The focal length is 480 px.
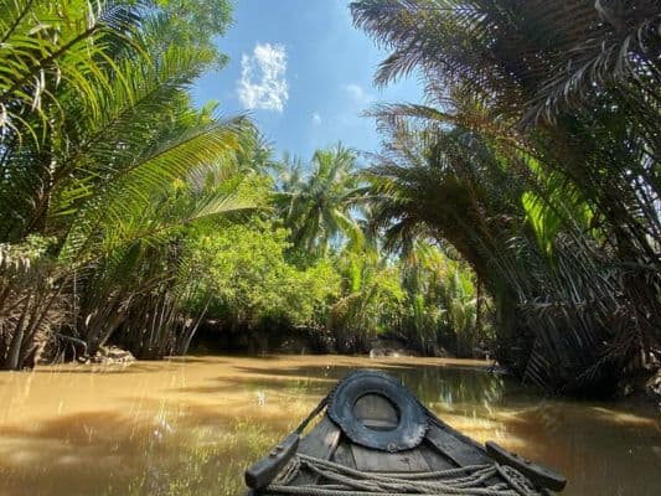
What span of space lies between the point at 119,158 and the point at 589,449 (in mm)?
6877

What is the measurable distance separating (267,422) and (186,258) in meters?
7.26

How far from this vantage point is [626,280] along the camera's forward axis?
4996mm

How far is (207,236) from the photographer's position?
1190 centimetres

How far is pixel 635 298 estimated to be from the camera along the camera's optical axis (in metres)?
5.04

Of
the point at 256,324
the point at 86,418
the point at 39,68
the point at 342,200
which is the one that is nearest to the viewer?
the point at 39,68

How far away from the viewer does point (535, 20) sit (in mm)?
4825

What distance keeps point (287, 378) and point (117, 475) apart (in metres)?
7.13

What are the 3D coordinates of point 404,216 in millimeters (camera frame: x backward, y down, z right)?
(-12829, -841, 1981)

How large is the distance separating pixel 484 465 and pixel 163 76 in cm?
616

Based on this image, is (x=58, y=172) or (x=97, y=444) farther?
(x=58, y=172)

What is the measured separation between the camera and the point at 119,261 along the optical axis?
995 cm

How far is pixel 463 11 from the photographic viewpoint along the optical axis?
5253 mm

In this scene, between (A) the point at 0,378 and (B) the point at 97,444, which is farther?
(A) the point at 0,378

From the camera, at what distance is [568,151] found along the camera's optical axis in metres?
5.20

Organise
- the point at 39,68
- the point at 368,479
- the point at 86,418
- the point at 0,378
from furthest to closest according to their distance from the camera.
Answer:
the point at 0,378 → the point at 86,418 → the point at 39,68 → the point at 368,479

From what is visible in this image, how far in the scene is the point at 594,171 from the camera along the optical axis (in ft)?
17.0

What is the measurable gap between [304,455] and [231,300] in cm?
1294

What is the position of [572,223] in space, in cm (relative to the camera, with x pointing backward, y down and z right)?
(-692, -35, 348)

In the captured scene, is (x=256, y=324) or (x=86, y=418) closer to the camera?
(x=86, y=418)

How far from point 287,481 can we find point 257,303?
1359 cm

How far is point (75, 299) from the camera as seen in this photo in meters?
9.99

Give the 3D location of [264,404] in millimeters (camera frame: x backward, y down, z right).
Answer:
(-6456, 2102, -881)
